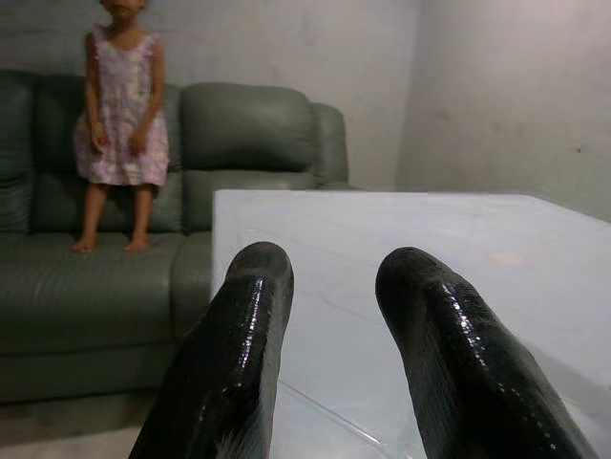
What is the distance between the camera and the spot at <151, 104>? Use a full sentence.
The distance from the camera to the spot at <151, 104> comes out to 125 centimeters.
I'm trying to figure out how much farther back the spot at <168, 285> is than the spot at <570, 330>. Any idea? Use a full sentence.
The additional distance from the camera to the spot at <168, 285>, beyond the spot at <570, 330>, is 60 centimeters.
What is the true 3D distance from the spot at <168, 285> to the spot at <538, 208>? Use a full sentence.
The real-world distance between the spot at <168, 285> and the spot at <538, 208> is approximately 86 centimeters.
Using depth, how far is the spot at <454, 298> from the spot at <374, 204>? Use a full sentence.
The real-world distance between the spot at <454, 298> and the spot at <374, 204> is approximately 75 centimeters.
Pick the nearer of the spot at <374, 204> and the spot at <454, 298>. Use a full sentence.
Of the spot at <374, 204> and the spot at <454, 298>, the one in front from the camera's view is the spot at <454, 298>.
